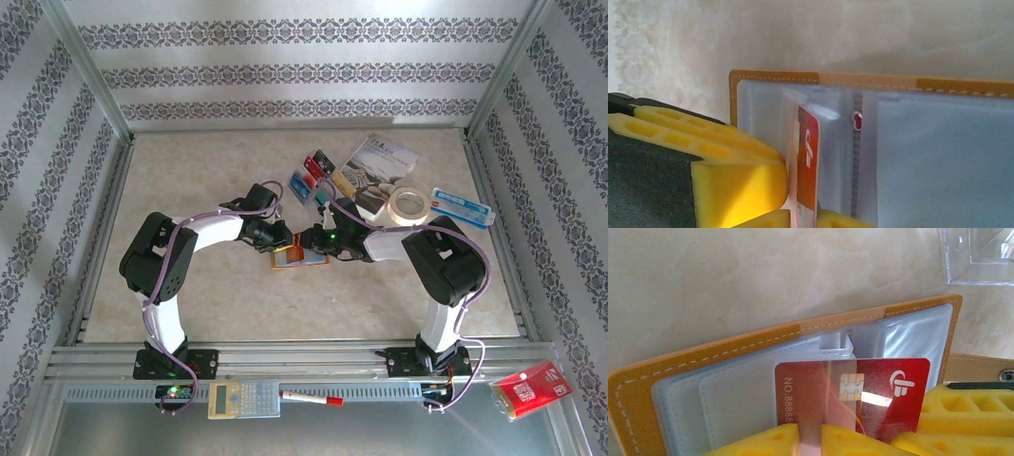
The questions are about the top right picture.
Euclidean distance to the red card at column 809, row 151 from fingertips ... 22 millimeters
